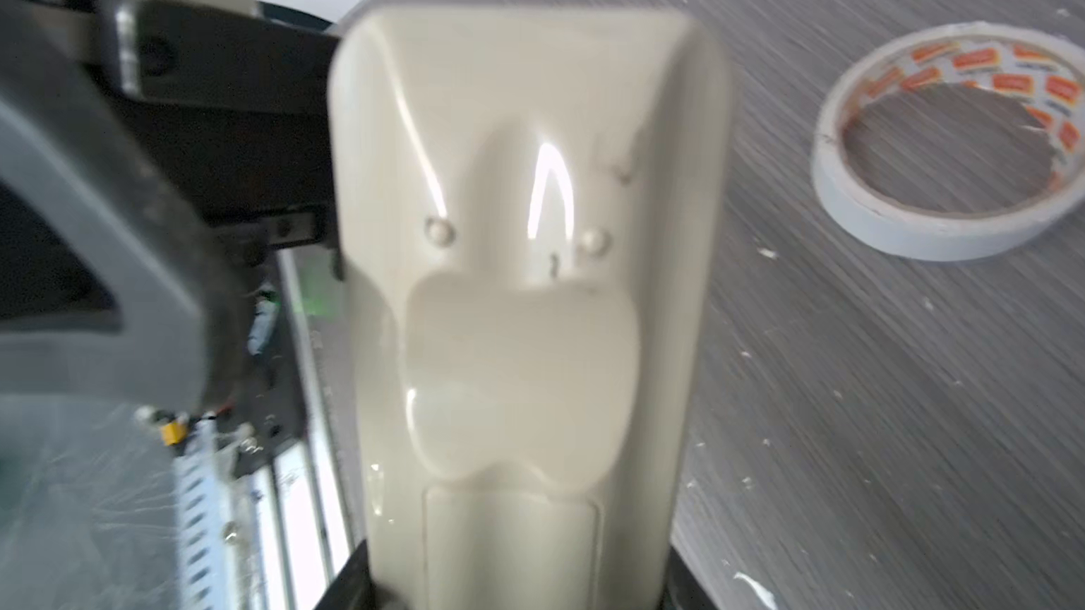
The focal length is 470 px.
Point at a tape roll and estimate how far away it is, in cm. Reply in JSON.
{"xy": [1028, 65], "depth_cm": 19.1}
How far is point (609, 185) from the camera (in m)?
0.050
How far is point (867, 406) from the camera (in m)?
0.189
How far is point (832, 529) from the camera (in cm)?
18.2
